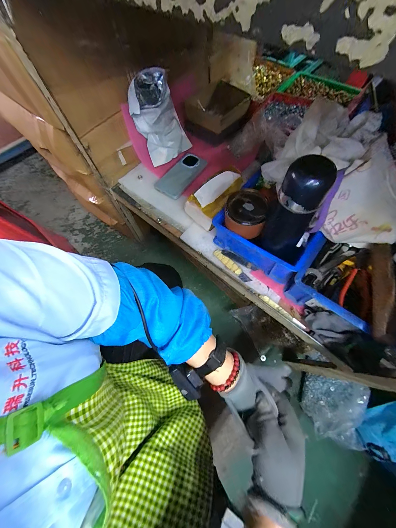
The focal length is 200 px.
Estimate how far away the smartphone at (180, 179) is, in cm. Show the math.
Edge pixels: (197, 156), (163, 194)
Real span parallel to the image plane: about 14.9 cm
Apparent span = sqrt((197 - 163)^2 + (194 - 156)^2) = 51 px
Depth = focal length * real span / apparent span = 200 * 14.9 / 51 = 58.4 cm
